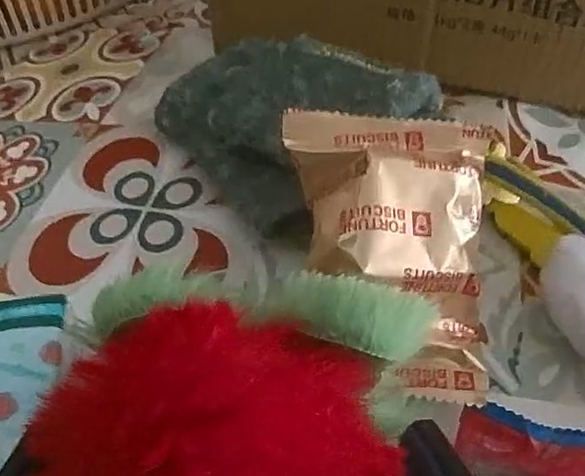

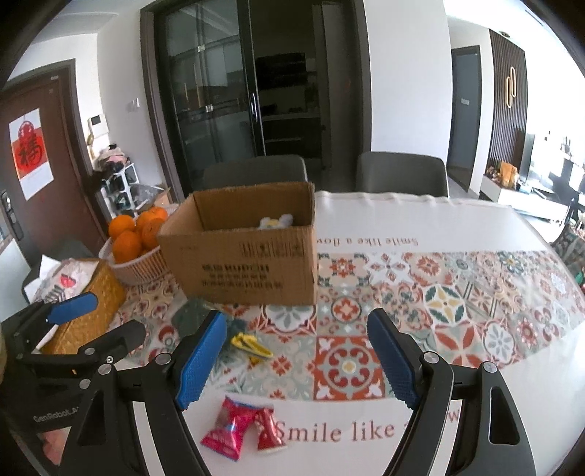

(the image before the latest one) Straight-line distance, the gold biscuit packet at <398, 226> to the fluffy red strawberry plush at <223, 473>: 84 millimetres.
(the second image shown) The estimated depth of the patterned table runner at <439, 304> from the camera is 327 millimetres.
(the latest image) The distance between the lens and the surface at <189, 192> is 1726 millimetres.
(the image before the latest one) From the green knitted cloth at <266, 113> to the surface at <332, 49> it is 47 millimetres.
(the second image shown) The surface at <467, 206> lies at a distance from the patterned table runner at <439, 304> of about 482 millimetres.
